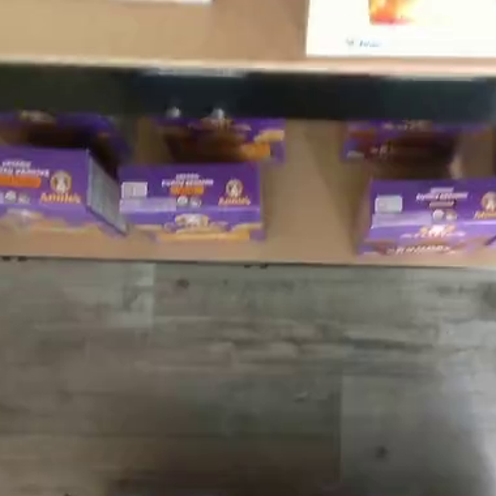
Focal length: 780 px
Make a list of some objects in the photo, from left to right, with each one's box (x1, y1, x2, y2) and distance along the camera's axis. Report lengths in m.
- purple snack box: [119, 164, 264, 241]; 0.766 m
- purple snack box: [155, 116, 286, 163]; 0.873 m
- purple snack box: [342, 120, 479, 162]; 0.865 m

